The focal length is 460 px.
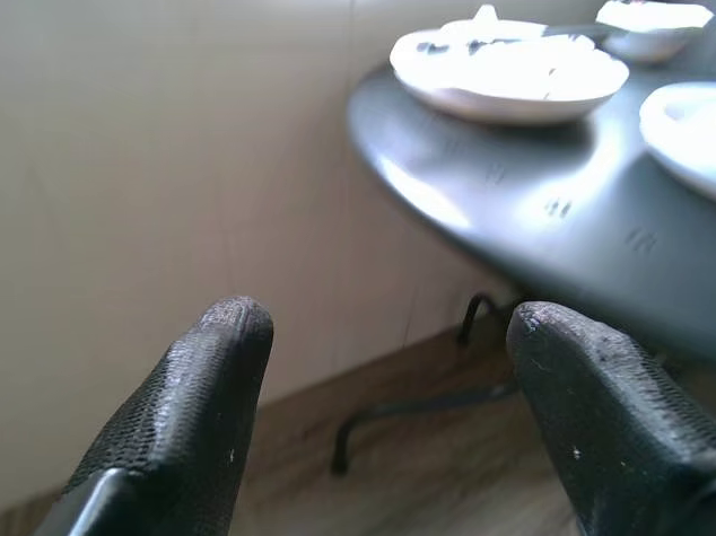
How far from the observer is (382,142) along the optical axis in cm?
38.1

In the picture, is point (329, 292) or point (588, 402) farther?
point (329, 292)

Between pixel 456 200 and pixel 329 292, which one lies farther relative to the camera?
pixel 329 292

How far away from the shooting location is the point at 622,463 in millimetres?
62

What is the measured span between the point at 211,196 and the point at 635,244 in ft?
1.753

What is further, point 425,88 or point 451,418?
point 451,418

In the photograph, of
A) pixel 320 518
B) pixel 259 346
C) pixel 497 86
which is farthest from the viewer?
pixel 320 518

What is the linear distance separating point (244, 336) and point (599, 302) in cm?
22.1

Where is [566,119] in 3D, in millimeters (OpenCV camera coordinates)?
(192, -137, 416)

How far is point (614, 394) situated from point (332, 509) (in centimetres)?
88.9

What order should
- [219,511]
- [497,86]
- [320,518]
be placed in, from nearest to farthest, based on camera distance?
[219,511], [497,86], [320,518]

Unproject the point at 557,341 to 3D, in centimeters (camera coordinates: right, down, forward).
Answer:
(3.6, 1.3, 8.2)

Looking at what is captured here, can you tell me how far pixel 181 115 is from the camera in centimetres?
55.4

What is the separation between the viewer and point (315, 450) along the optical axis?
91.5cm

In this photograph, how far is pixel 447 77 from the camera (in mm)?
397

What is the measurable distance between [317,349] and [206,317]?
91.2 centimetres

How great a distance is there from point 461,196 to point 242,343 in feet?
0.859

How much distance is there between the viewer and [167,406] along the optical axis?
0.205 feet

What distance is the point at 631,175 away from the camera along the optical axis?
34.8 centimetres

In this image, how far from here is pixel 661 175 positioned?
1.140 feet

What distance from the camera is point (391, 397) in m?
1.007

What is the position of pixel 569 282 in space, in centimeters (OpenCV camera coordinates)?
(11.9, 0.8, 25.4)

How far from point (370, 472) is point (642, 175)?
0.738 meters
